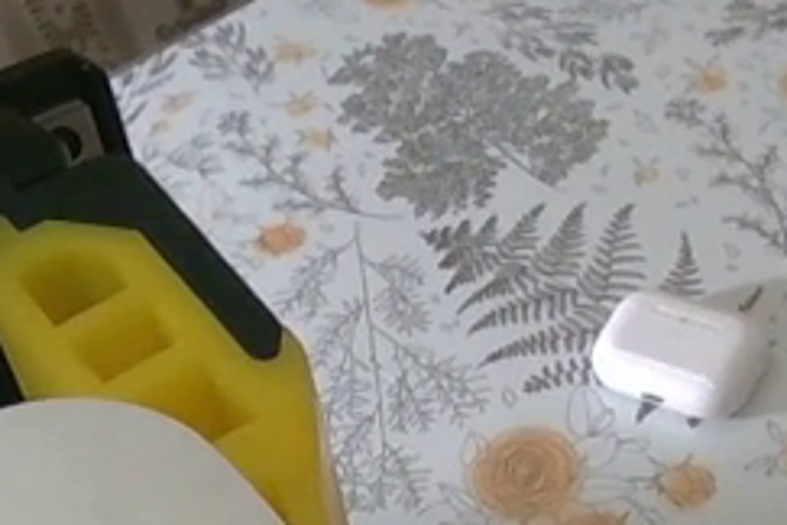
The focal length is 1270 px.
the boxy white case longest visible dimension: 5.8 centimeters
camera-to-boxy white case distance: 45.2 centimeters
the boxy white case breadth: 3.9 centimeters
